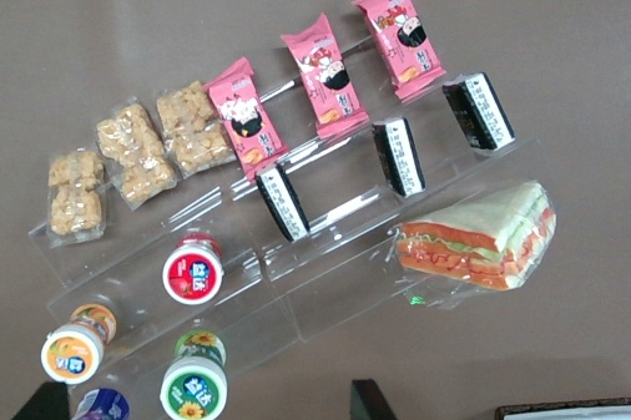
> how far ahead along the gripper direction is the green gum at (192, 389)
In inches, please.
~8.9 inches
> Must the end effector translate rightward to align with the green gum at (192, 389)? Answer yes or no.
no
